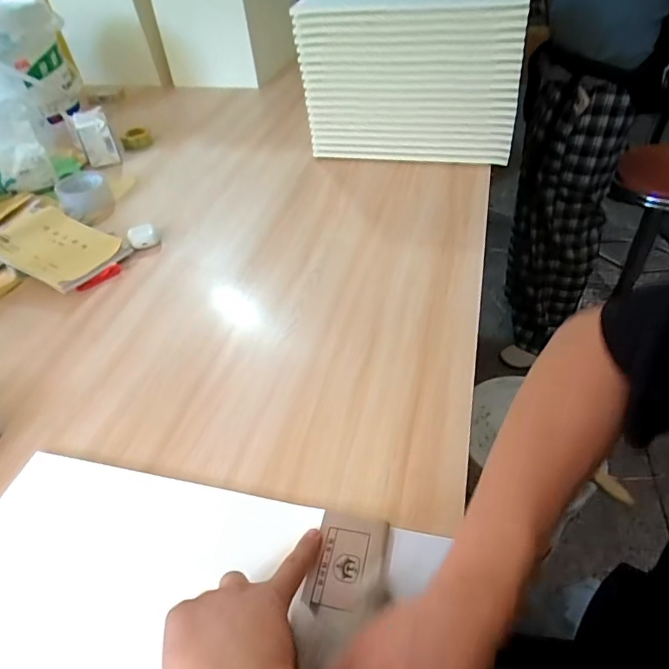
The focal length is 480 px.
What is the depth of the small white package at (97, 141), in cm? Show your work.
Opposite edges: (85, 110), (108, 167)
True span ≈ 12.9 cm
Span in the image = √((108 - 85)² + (167 - 110)²) = 61 px
Distance from the camera = focal length × true span / span in the image = 480 × 12.9 / 61 = 101.5 cm
